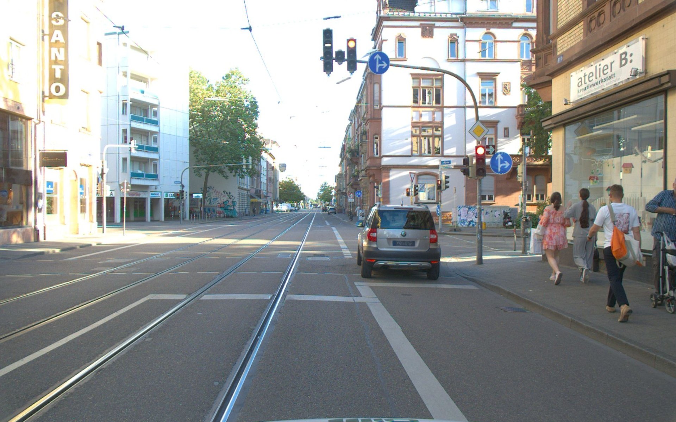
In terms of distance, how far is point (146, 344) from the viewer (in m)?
6.69

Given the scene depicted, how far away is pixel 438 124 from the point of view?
160ft

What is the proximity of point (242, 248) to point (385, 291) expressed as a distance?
12.0 m

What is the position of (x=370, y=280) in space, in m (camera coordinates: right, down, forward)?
(0.59, 1.55, 12.66)

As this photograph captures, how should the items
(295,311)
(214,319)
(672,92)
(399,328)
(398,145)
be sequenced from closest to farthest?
(399,328) → (214,319) → (295,311) → (672,92) → (398,145)

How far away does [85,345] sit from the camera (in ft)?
21.4

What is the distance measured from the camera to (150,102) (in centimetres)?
6000

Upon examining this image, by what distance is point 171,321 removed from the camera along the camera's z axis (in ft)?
26.1

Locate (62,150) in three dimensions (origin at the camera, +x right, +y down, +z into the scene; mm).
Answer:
(-13070, -2536, 26445)

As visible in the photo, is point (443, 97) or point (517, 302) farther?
point (443, 97)

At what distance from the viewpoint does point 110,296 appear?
10.5 m

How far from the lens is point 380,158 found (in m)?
50.1

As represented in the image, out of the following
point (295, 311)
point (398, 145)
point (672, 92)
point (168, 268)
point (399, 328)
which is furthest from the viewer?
point (398, 145)

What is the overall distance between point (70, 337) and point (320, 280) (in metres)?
6.16

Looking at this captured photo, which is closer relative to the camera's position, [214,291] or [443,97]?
[214,291]

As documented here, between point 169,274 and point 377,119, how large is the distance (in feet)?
124

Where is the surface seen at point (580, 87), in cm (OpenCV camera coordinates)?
(529, -256, 1271)

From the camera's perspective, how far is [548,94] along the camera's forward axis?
15.2m

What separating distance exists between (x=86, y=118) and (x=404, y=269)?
23.4 m

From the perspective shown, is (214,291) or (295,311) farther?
(214,291)

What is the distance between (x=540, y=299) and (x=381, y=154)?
40959 mm

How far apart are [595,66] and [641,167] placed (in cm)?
223

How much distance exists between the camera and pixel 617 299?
26.4 feet
